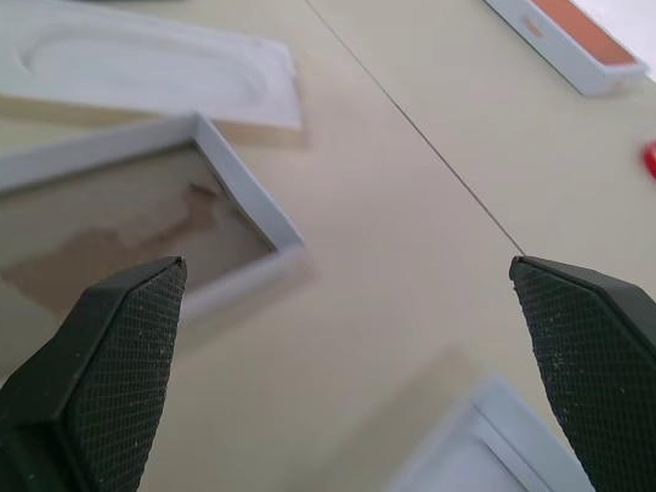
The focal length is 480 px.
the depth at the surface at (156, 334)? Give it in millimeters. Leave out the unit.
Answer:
83
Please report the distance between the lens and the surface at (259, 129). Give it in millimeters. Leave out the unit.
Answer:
290
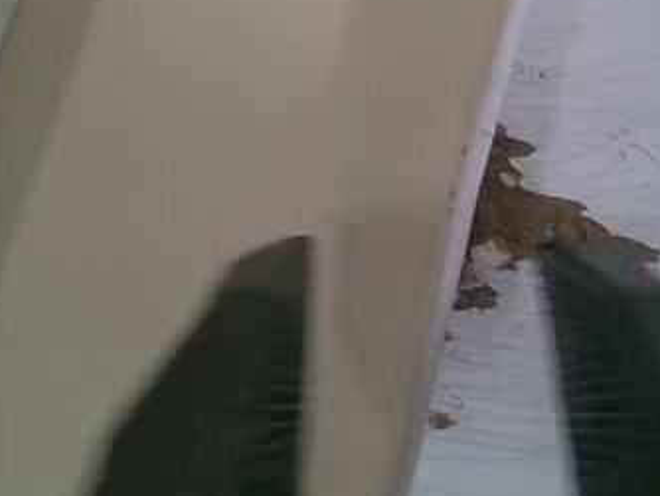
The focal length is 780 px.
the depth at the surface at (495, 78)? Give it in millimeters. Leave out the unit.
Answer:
110
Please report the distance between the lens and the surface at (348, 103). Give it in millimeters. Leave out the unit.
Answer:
118
